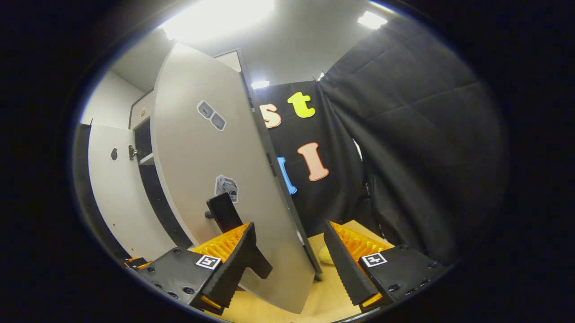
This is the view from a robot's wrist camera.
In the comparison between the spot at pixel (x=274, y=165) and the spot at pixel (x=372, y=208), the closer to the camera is the spot at pixel (x=274, y=165).
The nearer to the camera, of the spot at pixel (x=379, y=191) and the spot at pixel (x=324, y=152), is the spot at pixel (x=379, y=191).
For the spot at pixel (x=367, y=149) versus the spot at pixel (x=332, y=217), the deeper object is the spot at pixel (x=332, y=217).
